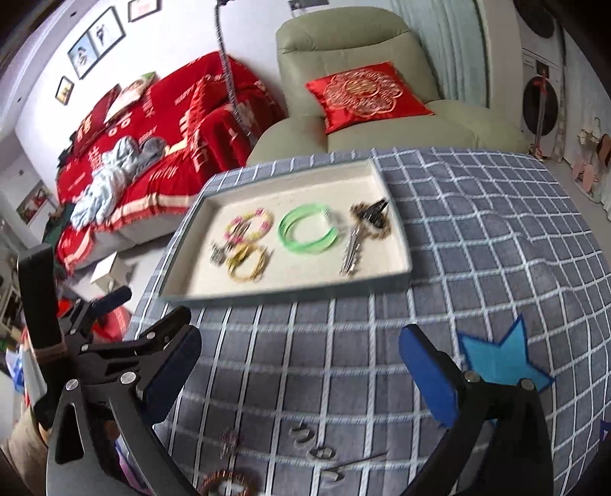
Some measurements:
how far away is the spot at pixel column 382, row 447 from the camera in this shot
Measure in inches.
Somewhere near 5 inches.
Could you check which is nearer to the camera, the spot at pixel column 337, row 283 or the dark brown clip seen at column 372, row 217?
It's the spot at pixel column 337, row 283.
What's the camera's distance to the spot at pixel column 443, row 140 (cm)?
Around 52 centimetres.
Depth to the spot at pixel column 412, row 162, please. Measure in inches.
It's about 13 inches away.
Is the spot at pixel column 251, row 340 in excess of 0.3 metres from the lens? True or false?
false
